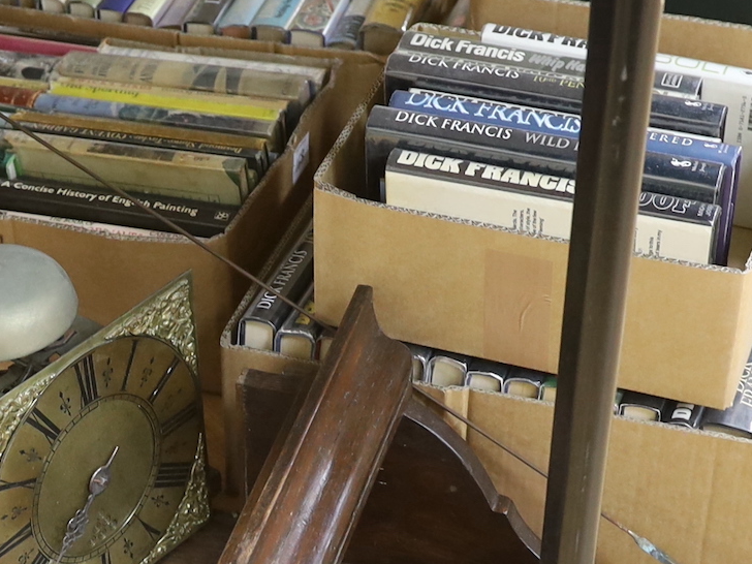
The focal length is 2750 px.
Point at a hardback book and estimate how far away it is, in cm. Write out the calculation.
Position in the image: (533, 152)
Endpoints: (366, 124), (731, 184)
Size in the image = √((731 − 366)² + (184 − 124)²) = 370 px
Actual size ≈ 22.2 cm
Depth = focal length × actual size ÷ size in the image = 2750 × 22.2 ÷ 370 = 165.0 cm
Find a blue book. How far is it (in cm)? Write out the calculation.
Position in the image: (570, 130)
Endpoints: (396, 94), (733, 178)
Size in the image = √((733 − 396)² + (178 − 94)²) = 347 px
Actual size ≈ 21.0 cm
Depth = focal length × actual size ÷ size in the image = 2750 × 21.0 ÷ 347 = 166.4 cm
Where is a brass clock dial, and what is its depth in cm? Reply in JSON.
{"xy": [87, 476], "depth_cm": 166.0}
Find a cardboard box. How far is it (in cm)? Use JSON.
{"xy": [675, 472], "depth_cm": 167.7}
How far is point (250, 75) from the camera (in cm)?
194.6
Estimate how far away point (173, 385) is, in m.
1.697
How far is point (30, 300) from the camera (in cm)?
159.5
